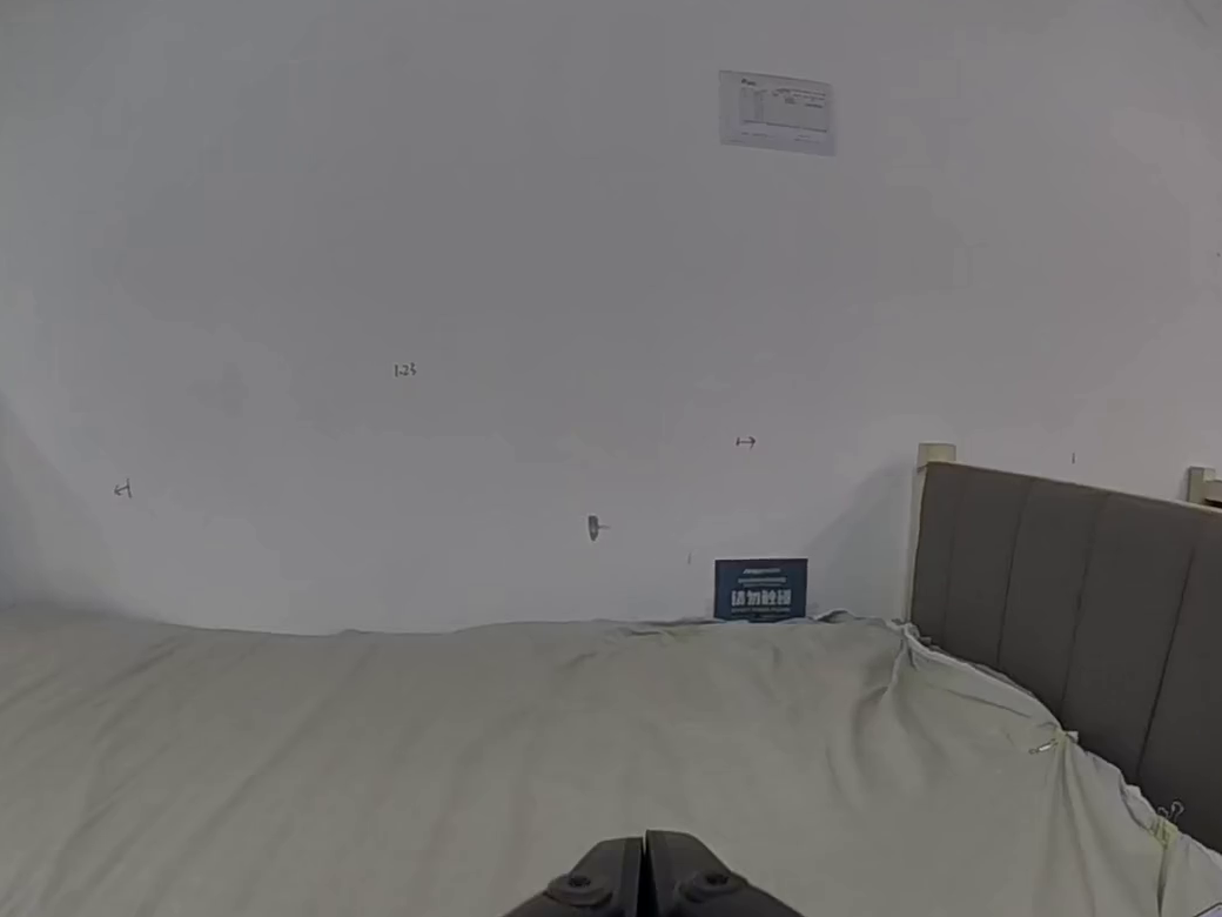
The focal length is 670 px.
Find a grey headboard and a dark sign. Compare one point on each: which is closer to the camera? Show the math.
Grey headboard: at (1208, 653), depth ≈ 47.3 cm
Dark sign: at (753, 589), depth ≈ 123.3 cm
Comparison: 47.3 < 123.3
Answer: grey headboard
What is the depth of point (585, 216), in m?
1.082
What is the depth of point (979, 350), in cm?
118.9
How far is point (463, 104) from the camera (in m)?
1.015
